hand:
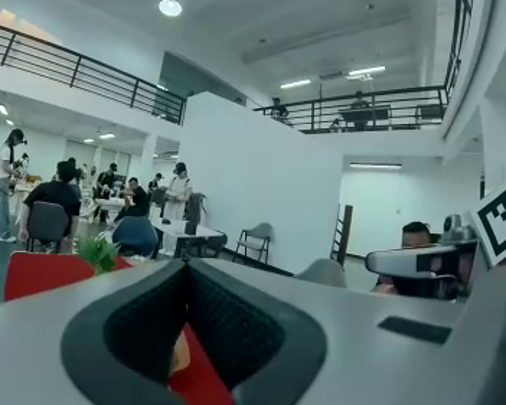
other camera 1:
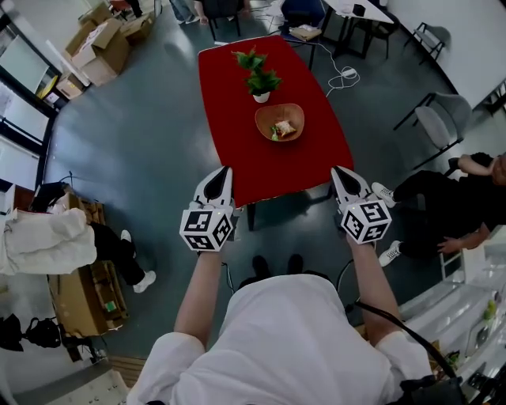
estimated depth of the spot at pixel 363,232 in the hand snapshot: 5.29 metres
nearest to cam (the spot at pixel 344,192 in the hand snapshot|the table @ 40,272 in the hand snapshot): the table @ 40,272 in the hand snapshot
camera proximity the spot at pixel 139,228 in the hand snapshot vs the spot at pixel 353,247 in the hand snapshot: the spot at pixel 139,228 in the hand snapshot
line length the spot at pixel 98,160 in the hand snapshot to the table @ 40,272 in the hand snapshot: 5.28 metres
